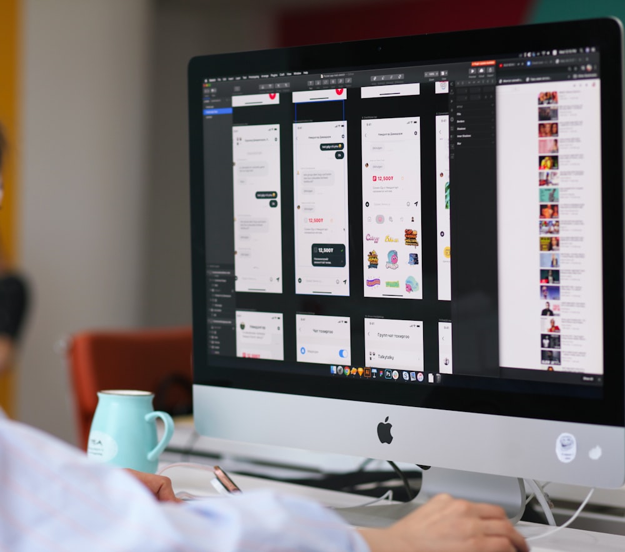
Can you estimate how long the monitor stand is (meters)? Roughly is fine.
0.2 m
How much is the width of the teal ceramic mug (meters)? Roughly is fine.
0.1 m
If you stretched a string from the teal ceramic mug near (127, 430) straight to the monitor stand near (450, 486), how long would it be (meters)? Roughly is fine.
0.4 m
